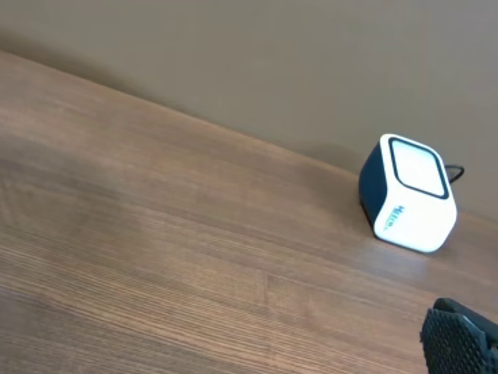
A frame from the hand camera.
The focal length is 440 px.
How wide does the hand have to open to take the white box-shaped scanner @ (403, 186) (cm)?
The white box-shaped scanner @ (403, 186): about 11.6 centimetres.
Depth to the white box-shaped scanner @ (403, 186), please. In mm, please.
About 492 millimetres.
